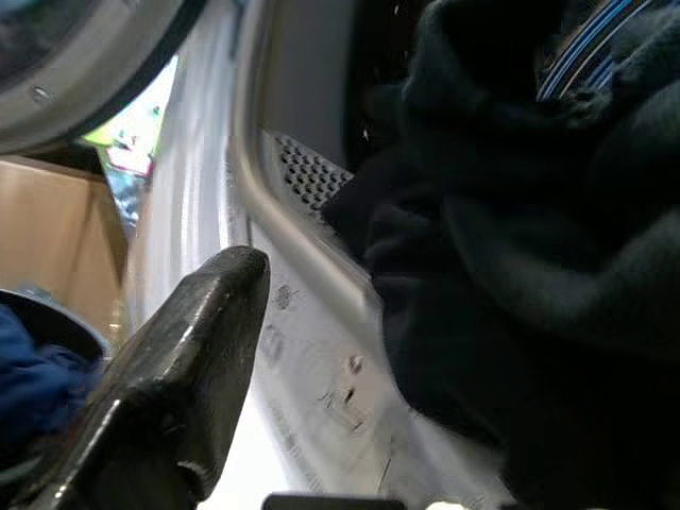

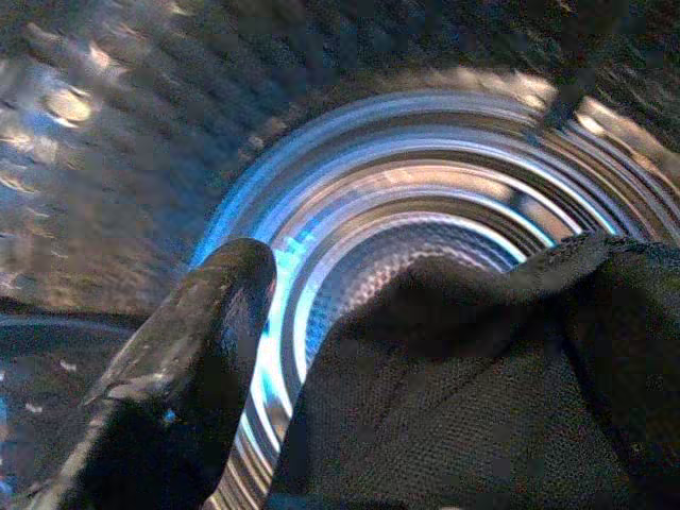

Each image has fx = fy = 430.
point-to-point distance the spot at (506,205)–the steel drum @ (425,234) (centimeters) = 10.0
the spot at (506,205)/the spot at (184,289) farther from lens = spot at (506,205)
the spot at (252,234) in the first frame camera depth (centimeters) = 20.0
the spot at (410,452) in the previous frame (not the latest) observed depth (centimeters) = 11.2
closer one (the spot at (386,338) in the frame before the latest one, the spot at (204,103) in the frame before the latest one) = spot at (386,338) in the frame before the latest one
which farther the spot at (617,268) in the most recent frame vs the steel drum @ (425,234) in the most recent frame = steel drum @ (425,234) in the most recent frame
